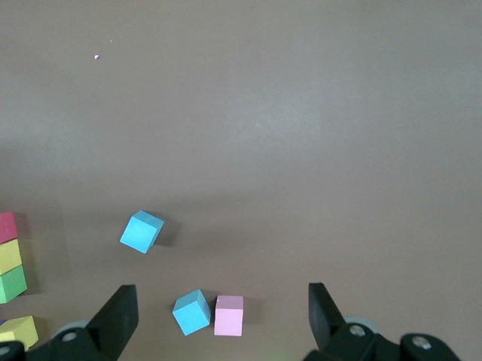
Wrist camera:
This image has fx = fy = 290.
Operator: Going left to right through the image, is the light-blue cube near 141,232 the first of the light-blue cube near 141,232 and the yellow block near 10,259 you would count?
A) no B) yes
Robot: A) no
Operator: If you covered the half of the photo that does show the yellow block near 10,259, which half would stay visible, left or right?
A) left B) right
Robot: B) right
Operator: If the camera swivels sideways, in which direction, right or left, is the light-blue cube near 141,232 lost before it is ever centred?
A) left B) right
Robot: B) right
